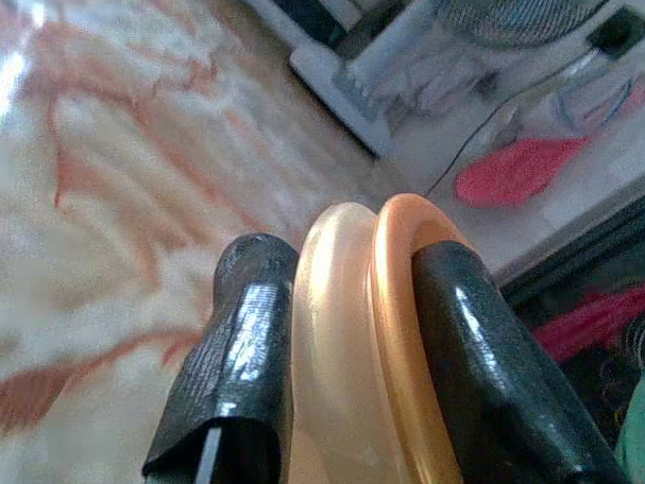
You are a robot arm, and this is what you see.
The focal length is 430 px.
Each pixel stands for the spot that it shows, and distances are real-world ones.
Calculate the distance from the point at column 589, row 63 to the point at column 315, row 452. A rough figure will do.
Roughly 901 millimetres.

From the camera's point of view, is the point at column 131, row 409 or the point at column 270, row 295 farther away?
The point at column 131, row 409.

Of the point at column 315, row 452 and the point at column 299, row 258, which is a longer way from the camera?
The point at column 299, row 258.

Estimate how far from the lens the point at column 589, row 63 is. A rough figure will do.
Roughly 752 millimetres.

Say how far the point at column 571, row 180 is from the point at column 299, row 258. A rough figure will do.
Roughly 873 millimetres.

